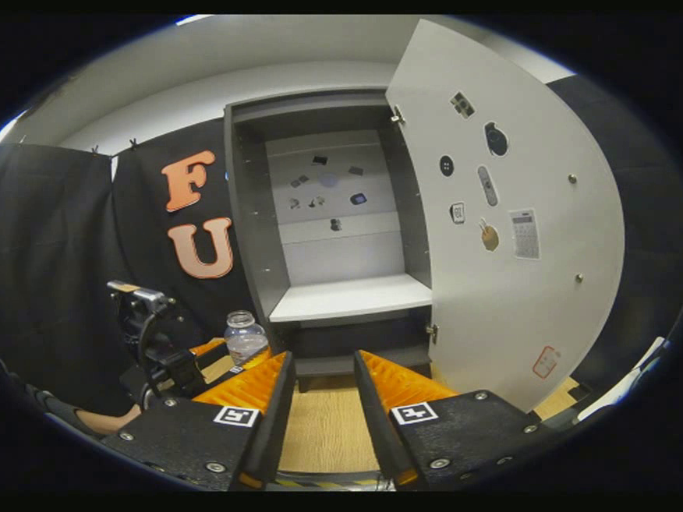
How far apart, point to point, are the table at <326, 433> and the spot at pixel <263, 438>? Round it. 0.52 meters
Please report the distance between the lens and the table at <326, 433>. Round it. 0.39 meters
Distance of the spot at pixel <263, 438> from the lens? Round it. 0.05 meters
i need the depth for the spot at pixel <311, 217>
Round it. 0.77 meters
What's the depth of the spot at pixel <327, 196> in this frame? Round it. 0.76 meters
What distance is the spot at pixel <323, 446> from the camera at? Round it. 0.35 meters
